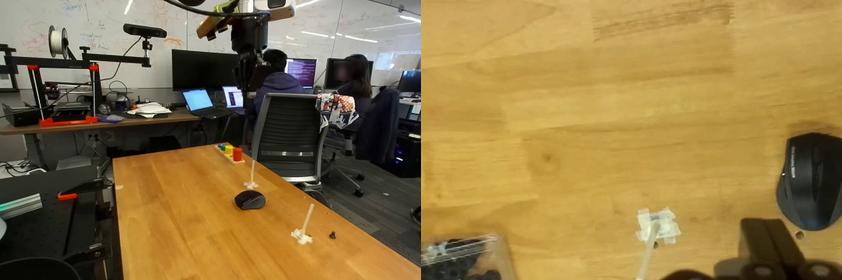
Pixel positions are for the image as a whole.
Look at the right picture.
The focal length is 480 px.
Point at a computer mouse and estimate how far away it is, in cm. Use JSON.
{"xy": [813, 180], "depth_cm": 48.3}
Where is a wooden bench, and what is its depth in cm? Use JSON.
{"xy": [657, 123], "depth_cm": 49.6}
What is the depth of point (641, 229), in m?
0.541
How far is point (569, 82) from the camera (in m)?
0.491
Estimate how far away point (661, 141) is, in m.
0.502
